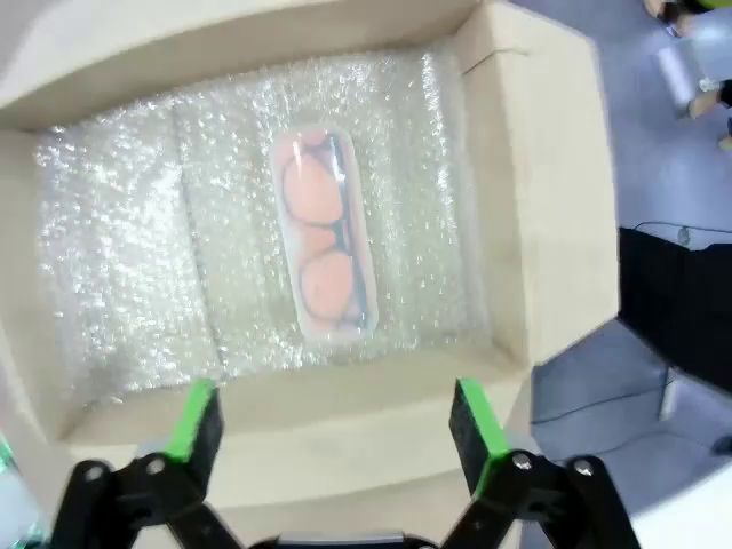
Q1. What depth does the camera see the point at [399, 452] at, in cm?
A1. 29.3 cm

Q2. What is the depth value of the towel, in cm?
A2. not in this picture

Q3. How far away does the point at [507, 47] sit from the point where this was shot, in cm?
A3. 21.6 cm

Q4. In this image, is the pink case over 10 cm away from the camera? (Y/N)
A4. Y

